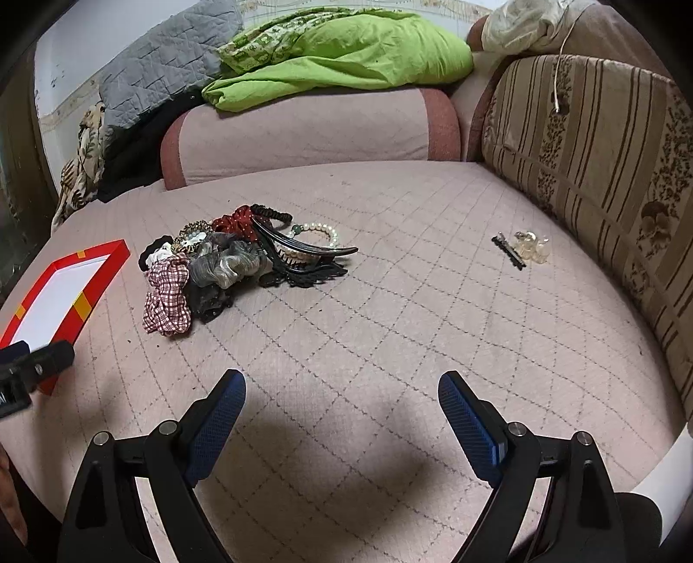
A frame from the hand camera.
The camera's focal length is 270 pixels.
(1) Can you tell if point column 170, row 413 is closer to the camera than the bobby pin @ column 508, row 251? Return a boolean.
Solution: true
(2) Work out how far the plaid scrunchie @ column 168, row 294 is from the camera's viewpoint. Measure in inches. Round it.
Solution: around 7 in
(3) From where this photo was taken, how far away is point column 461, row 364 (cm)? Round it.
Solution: around 17 cm
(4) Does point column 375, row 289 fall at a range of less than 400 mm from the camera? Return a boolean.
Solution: true
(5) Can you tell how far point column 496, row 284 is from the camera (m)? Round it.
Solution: around 0.23 m
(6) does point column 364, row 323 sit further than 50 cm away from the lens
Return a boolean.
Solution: false
